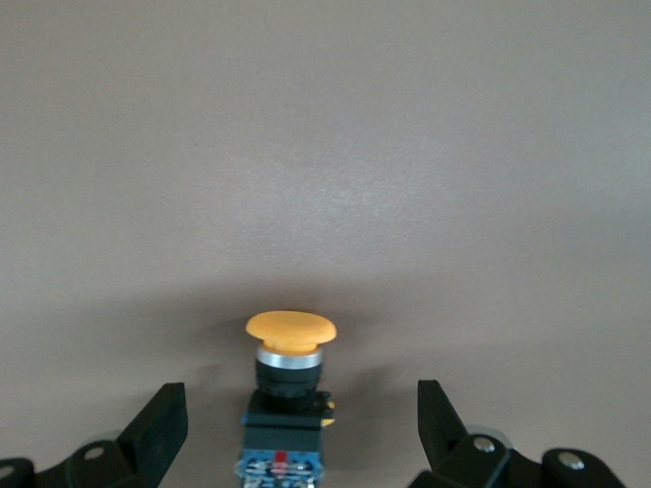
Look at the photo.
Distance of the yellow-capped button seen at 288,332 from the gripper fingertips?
Close to 2.4 cm.
